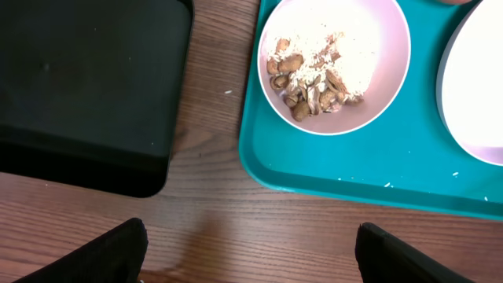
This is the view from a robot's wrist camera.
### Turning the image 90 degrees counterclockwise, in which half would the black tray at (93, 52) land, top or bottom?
Bottom

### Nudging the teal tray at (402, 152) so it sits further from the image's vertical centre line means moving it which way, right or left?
Right

